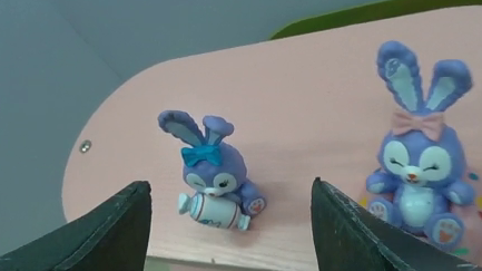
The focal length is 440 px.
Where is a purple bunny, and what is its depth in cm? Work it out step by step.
Pixel: (215, 168)
Endpoints: (184, 175), (236, 150)
Size in the image = √((236 − 184)² + (175 − 150)²) = 58 px
True size ≈ 3.2 cm
Distance = focal length × true size / size in the image = 440 × 3.2 / 58 = 24.3 cm
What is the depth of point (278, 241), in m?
0.251
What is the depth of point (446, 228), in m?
0.184
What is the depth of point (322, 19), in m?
0.645
